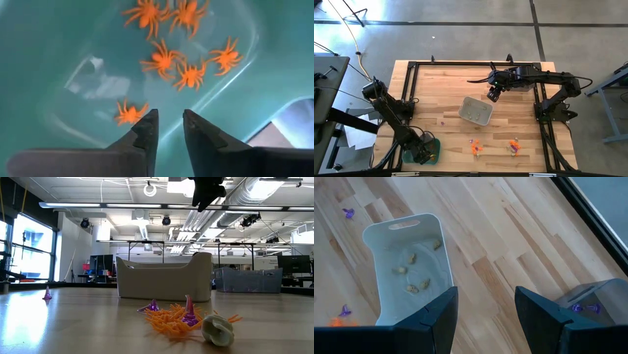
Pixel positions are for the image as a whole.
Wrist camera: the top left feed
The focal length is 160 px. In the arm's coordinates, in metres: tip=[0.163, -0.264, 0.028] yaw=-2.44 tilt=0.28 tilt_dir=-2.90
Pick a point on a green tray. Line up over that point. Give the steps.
Green tray: at (39, 58)
Going straight down, the gripper lands at: (159, 93)
Error right in the picture ≈ -0.081 m
Error up in the picture ≈ 0.039 m
Picture right, in the arm's axes = (cos(yaw), sin(yaw)) = (cos(-2.44), sin(-2.44)) = (-0.764, -0.645)
Picture up, in the arm's axes = (-sin(yaw), cos(yaw)) = (0.645, -0.764)
Move = error right × picture right + error up × picture up = -0.081 × (-0.764, -0.645) + 0.039 × (0.645, -0.764) = (0.087, 0.022) m
Target = tip + move = (0.163, -0.264) + (0.087, 0.022) = (0.250, -0.242) m
Length of the move = √(0.087² + 0.022²) = 0.090 m
Lined up before the move (within 0.02 m)? 0.090 ≥ 0.02, so no
